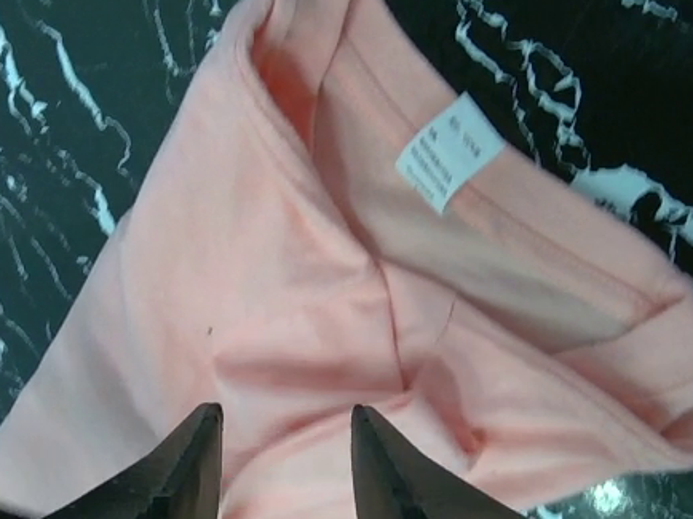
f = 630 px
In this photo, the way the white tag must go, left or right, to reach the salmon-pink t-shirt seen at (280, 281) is left.
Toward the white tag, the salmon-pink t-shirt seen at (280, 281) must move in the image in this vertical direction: up.
